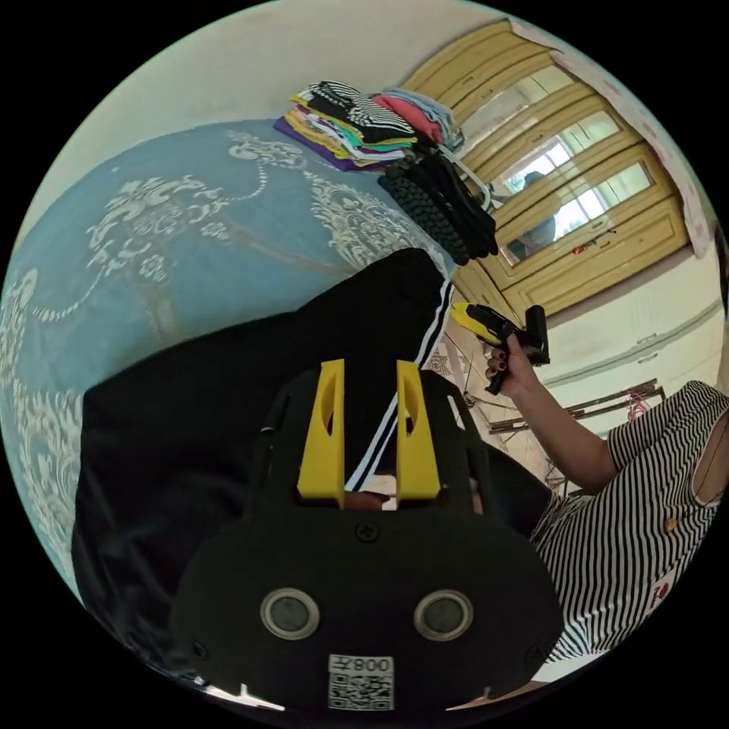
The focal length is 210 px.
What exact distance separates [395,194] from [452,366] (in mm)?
982

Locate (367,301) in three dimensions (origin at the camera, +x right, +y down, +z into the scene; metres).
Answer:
(-0.001, -0.096, 0.281)

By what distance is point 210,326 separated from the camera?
189 millimetres

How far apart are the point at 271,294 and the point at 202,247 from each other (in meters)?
0.123

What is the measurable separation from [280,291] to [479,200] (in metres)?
1.222

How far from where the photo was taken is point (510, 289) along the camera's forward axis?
3.691 ft

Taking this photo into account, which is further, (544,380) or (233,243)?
(544,380)

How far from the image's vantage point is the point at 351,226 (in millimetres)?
356

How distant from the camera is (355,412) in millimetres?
227

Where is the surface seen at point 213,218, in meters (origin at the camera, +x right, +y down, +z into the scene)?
(-0.228, -0.225, 0.213)

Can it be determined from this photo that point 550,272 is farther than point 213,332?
Yes

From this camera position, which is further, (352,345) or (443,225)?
(443,225)

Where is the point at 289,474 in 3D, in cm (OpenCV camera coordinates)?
(-2.7, 3.5, 6.5)

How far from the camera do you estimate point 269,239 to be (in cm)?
25.5

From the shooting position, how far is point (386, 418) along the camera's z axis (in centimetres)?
25.2

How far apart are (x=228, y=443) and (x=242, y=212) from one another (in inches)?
13.07

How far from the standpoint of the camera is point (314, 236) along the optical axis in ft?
0.984

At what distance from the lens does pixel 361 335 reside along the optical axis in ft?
0.842

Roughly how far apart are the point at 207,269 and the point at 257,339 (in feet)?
0.420

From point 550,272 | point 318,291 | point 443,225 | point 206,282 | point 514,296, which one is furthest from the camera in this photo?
point 514,296

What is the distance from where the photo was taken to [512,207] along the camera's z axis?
77.3 centimetres

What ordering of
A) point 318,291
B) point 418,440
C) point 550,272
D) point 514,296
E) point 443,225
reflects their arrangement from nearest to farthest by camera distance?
point 418,440 → point 318,291 → point 443,225 → point 550,272 → point 514,296

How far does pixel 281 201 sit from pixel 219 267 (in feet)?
0.627
